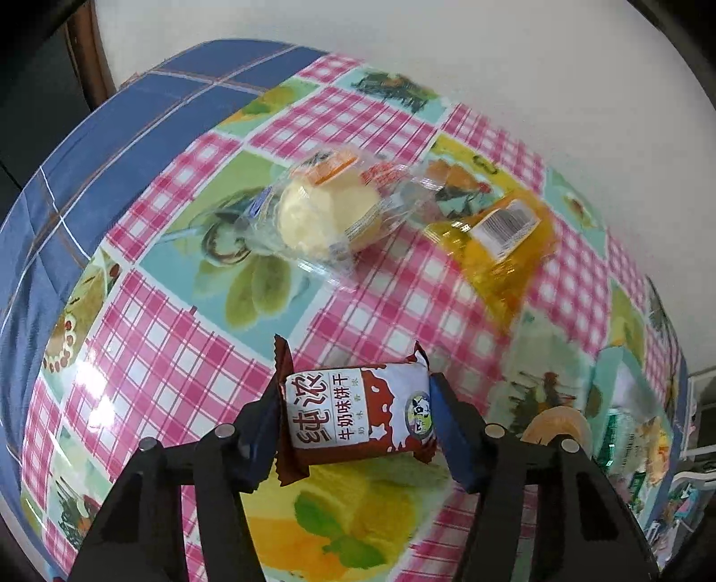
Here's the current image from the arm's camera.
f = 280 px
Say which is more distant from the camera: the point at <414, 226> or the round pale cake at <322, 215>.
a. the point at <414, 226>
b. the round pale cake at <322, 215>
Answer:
a
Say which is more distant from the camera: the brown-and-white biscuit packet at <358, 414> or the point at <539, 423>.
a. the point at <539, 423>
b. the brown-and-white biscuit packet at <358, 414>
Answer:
a
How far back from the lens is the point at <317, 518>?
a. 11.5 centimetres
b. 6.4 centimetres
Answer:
a
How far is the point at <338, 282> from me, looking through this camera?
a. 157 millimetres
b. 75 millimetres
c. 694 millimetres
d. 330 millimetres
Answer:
a
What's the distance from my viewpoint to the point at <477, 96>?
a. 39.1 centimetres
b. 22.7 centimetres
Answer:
b
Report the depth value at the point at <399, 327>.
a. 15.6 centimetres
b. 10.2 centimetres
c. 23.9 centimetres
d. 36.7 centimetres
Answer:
a
